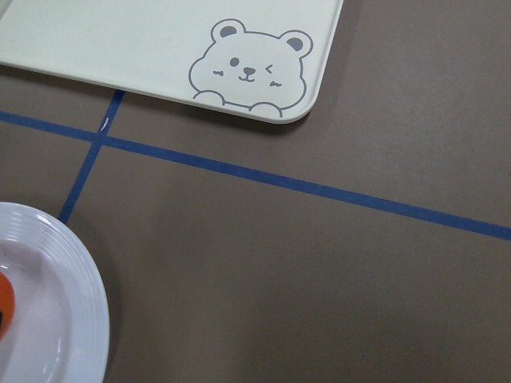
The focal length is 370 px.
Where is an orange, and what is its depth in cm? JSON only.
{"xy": [5, 287], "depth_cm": 29.3}
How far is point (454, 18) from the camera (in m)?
0.36
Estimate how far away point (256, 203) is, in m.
0.32
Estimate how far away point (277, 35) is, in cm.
37.0
